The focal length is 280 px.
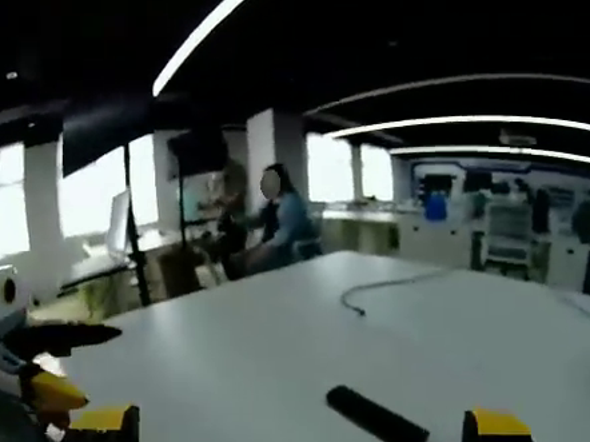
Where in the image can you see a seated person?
(276, 218)

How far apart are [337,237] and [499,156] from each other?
4.060m

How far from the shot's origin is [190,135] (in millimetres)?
1778

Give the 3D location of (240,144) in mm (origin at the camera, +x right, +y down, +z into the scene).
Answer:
(-902, -1315, 4630)

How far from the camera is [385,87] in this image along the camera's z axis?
3.484m

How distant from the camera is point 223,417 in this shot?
294 mm

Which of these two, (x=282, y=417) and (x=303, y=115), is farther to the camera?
(x=303, y=115)

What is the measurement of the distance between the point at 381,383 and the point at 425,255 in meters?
2.441

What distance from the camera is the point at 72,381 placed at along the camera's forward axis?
0.328m

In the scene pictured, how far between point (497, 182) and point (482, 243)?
3131 mm

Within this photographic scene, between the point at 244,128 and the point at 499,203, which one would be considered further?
the point at 244,128

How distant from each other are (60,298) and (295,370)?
158.67 inches

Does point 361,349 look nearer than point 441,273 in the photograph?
Yes

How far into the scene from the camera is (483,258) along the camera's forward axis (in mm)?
2051

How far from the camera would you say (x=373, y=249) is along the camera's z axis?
3.632 metres

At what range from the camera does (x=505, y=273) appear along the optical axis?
6.270 feet

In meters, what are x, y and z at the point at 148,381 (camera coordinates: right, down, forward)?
(-0.247, 0.253, 0.366)

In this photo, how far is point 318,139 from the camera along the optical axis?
5456mm
